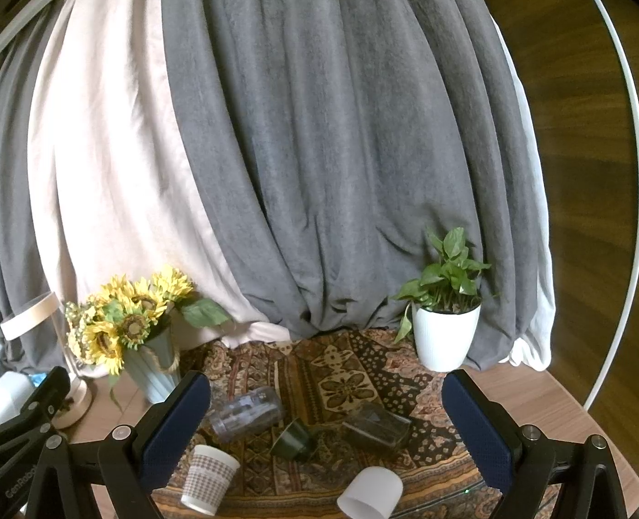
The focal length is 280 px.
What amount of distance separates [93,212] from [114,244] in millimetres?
94

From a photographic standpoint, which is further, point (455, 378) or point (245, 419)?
point (245, 419)

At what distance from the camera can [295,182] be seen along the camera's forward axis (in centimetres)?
51.4

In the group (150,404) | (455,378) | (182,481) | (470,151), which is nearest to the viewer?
(455,378)

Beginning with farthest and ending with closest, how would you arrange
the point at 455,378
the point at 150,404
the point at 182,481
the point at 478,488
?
the point at 150,404, the point at 182,481, the point at 478,488, the point at 455,378

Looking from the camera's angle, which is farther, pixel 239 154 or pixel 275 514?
pixel 239 154

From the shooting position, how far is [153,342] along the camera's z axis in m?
0.44

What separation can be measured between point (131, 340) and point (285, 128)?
17.79 inches

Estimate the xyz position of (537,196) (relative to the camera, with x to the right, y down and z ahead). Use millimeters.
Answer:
(413, -135, 413)

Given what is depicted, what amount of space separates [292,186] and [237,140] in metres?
0.14

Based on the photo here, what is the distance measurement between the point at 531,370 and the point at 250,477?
1.909 feet

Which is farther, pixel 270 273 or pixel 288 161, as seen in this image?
pixel 270 273

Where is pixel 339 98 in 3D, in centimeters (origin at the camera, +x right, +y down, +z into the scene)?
(3.3, -27.6, 42.4)

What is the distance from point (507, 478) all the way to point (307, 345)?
0.60m

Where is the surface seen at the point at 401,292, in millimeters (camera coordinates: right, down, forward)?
(140, 55, 466)

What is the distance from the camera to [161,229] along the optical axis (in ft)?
1.67

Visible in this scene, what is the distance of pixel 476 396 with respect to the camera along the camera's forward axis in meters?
0.08

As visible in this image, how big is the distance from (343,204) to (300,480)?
45.1 centimetres

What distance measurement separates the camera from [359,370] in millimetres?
558

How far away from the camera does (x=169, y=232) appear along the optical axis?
0.51 metres

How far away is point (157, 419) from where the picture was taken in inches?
2.62

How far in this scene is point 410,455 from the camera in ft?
1.08

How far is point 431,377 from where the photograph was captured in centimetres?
48.2
